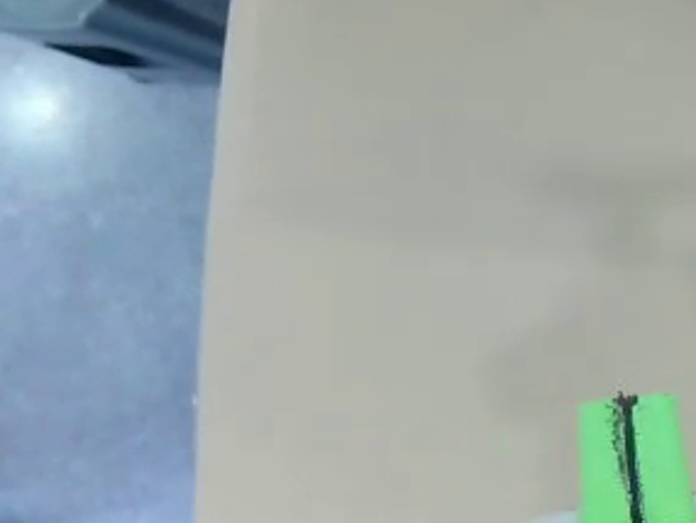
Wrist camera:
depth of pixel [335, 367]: 17.6 inches
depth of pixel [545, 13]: 15.5 inches
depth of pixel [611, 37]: 15.1 inches
